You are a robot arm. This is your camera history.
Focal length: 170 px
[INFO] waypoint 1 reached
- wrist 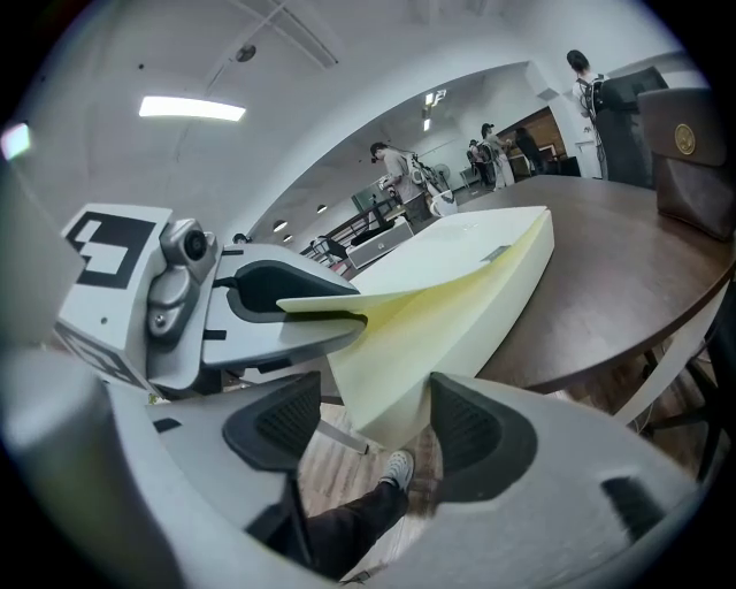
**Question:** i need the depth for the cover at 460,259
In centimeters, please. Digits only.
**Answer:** 14.1

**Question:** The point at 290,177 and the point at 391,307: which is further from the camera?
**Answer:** point at 290,177

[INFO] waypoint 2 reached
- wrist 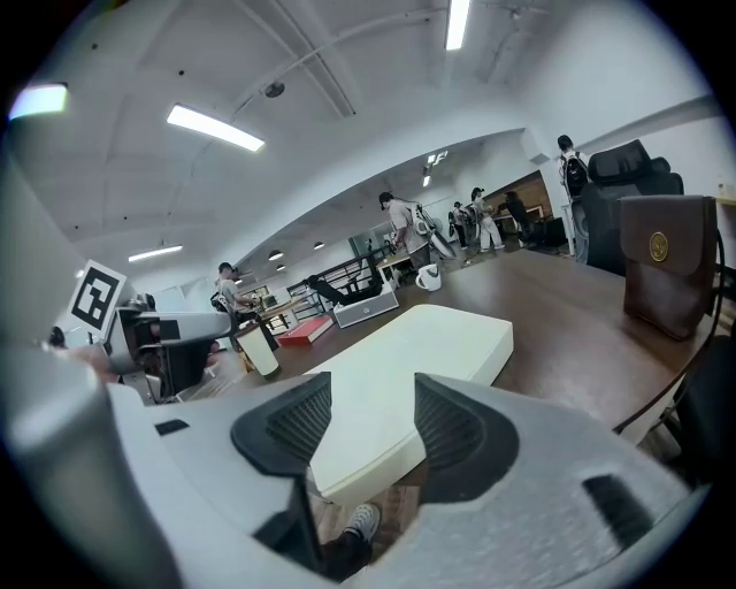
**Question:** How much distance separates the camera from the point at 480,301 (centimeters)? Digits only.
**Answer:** 42.5

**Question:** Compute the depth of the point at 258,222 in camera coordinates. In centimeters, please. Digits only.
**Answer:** 314.8

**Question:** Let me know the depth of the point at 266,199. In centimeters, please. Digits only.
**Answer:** 294.5

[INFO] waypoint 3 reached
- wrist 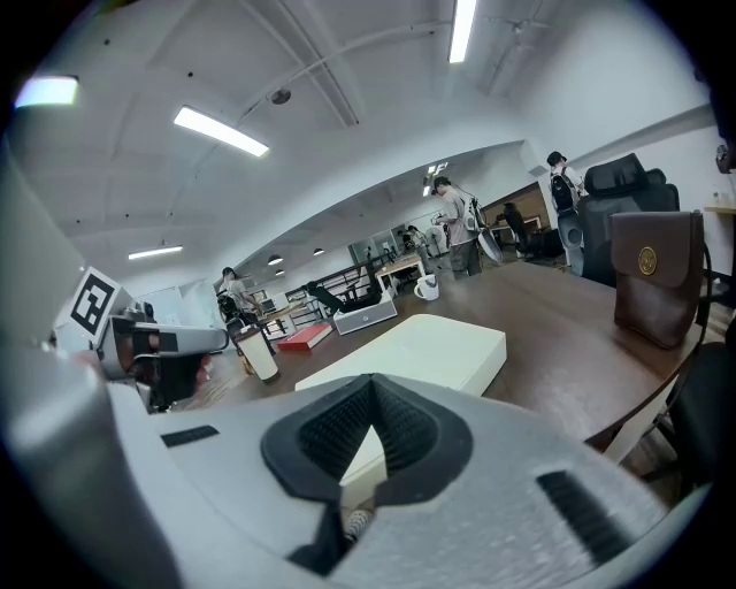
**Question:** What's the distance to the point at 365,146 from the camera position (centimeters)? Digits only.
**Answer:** 244.7

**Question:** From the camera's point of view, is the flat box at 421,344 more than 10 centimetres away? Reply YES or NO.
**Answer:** YES.

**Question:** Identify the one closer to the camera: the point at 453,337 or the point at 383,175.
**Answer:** point at 453,337

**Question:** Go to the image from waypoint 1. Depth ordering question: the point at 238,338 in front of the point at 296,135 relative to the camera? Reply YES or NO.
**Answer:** YES.

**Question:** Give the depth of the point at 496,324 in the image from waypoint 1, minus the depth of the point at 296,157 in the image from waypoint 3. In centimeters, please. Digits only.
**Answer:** -252.1

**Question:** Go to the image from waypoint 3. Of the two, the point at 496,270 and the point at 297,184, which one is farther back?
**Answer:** point at 297,184

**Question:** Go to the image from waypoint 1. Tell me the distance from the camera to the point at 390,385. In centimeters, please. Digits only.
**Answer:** 9.7

